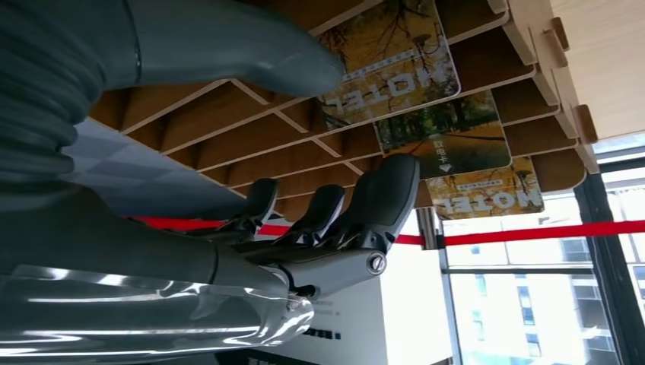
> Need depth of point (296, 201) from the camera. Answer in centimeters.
24.4
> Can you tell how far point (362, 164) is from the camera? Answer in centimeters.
18.7
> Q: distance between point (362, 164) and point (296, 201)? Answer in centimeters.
7.5
